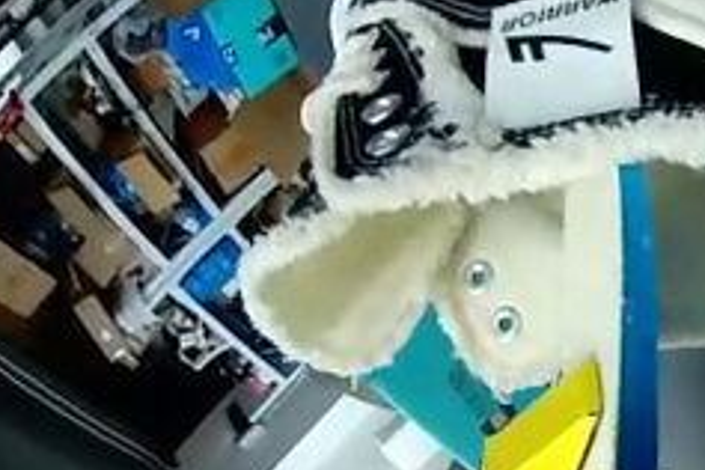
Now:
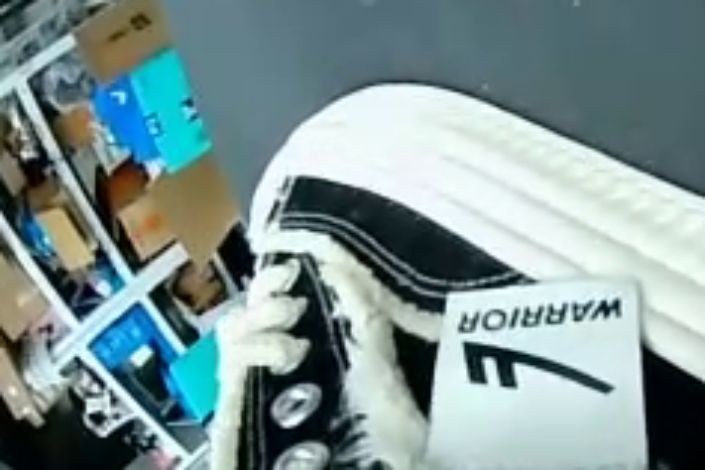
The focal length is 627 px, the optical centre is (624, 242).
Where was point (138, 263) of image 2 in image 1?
[223, 197]
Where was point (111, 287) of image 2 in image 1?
[198, 223]
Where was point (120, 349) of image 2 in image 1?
[211, 282]
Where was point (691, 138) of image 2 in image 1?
out of view
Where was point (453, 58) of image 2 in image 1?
out of view
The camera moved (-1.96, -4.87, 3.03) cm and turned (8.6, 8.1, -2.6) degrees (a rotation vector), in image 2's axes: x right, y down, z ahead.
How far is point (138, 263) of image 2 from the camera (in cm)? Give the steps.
Same point in image 1: (223, 197)
Lens distortion: too large to triangulate
Estimated depth ≈ 233.5 cm
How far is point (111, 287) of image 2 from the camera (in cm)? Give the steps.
Same point in image 1: (198, 223)
Lens distortion: too large to triangulate
Estimated depth ≈ 223.1 cm
